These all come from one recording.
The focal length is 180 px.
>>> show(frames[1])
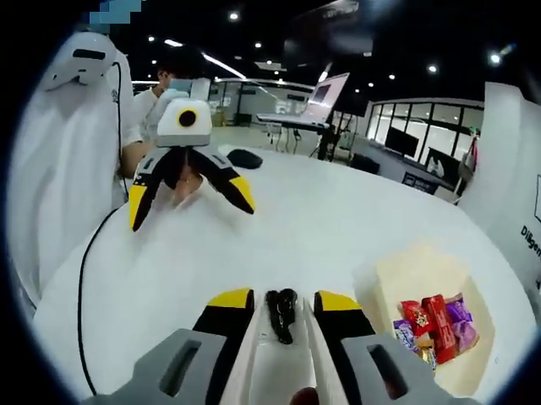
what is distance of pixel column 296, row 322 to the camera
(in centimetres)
Approximately 12.5 centimeters
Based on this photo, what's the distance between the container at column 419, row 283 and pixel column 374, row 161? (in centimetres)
Approximately 271.2 centimeters
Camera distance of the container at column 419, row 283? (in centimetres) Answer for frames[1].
Approximately 16.4 centimeters
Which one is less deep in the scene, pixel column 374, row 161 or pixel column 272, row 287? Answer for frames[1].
Pixel column 272, row 287
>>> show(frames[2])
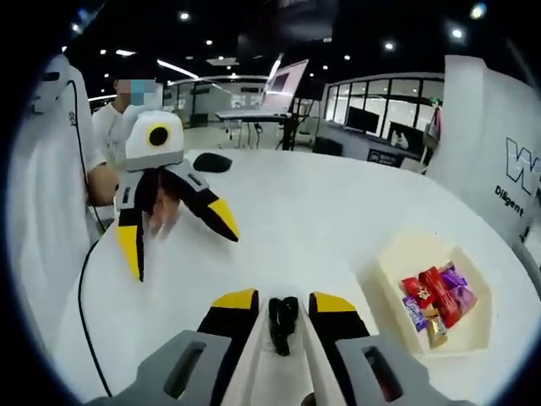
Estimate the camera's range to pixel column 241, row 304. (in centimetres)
Approximately 8.1 centimeters
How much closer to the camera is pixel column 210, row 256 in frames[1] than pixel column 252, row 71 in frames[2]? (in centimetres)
378.8 centimeters
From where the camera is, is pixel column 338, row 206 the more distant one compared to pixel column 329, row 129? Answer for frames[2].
No
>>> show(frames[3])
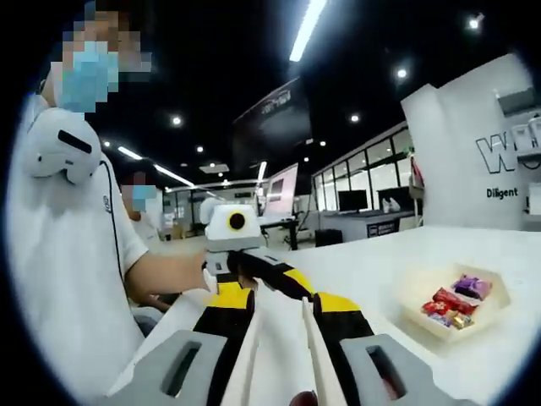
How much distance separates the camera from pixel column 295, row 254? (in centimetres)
Approximately 64.1 centimeters
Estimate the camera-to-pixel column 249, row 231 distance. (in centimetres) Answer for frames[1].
Approximately 21.8 centimeters
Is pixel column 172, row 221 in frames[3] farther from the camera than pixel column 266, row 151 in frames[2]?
Yes
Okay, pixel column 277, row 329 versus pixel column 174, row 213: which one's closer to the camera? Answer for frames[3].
Pixel column 277, row 329
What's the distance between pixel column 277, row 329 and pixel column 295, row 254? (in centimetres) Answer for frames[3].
Approximately 42.9 centimeters
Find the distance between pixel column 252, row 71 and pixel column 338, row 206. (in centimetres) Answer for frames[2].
Approximately 552.8 centimeters
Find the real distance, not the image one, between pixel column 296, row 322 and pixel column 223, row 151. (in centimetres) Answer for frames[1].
Approximately 52.2 centimeters
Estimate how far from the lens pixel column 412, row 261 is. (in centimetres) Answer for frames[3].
Approximately 37.9 centimeters
